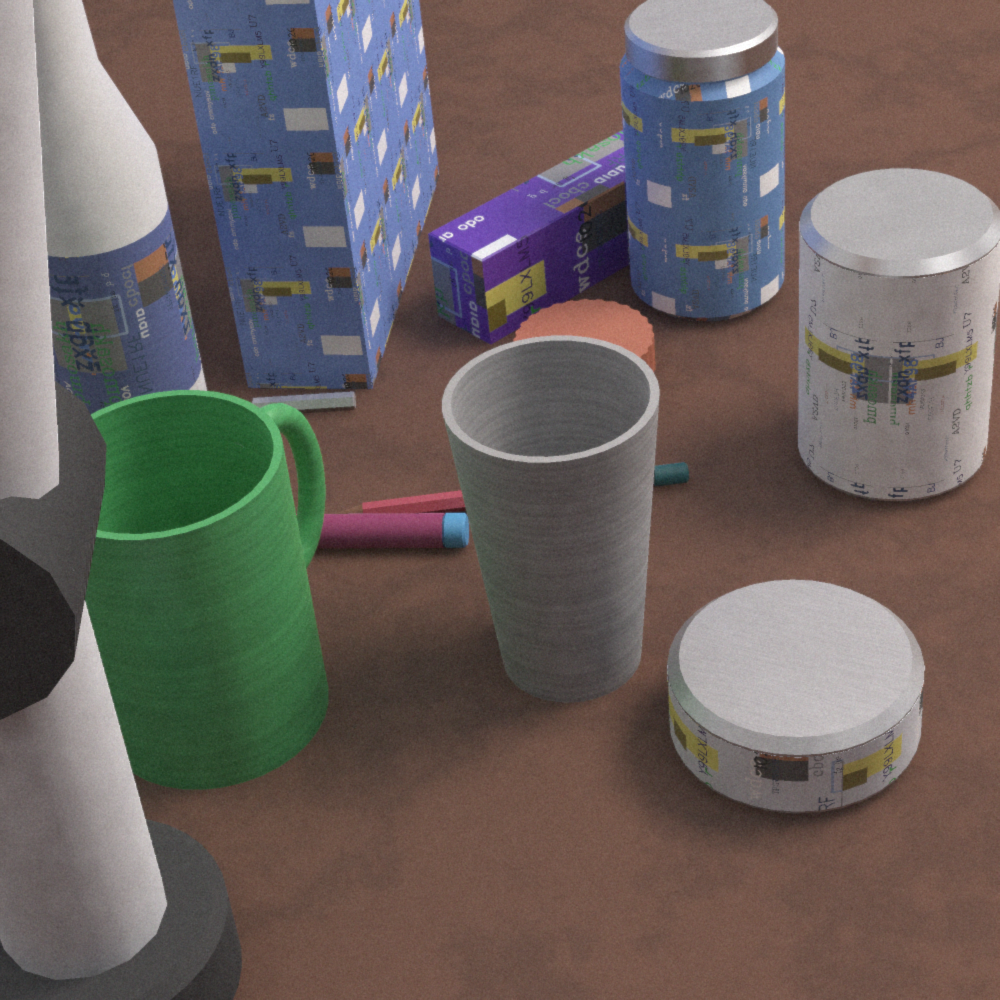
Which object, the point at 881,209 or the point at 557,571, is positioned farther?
the point at 881,209

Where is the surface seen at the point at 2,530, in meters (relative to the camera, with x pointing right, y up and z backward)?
(-0.118, -0.007, -0.489)

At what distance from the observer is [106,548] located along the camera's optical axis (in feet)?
2.11

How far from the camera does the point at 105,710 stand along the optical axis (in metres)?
0.56

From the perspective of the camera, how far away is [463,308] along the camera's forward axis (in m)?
0.91

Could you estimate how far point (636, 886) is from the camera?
0.66 metres

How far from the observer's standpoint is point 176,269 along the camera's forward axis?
80.5cm

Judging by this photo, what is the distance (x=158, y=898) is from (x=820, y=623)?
0.24m

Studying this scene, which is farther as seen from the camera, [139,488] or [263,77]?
[263,77]

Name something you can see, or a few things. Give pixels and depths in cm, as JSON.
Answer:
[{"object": "cup", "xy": [559, 508], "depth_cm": 66.1}, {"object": "mug", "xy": [208, 586], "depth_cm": 65.5}]

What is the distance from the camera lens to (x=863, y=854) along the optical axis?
0.66 m

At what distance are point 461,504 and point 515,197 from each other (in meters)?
0.18

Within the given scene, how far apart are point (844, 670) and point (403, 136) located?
381 mm

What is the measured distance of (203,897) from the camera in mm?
622

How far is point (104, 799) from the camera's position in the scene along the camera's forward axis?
572 millimetres

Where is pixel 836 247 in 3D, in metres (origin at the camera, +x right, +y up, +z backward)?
(0.121, 0.091, -0.741)

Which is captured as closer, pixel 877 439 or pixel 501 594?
pixel 501 594

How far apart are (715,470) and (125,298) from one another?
24.2 cm
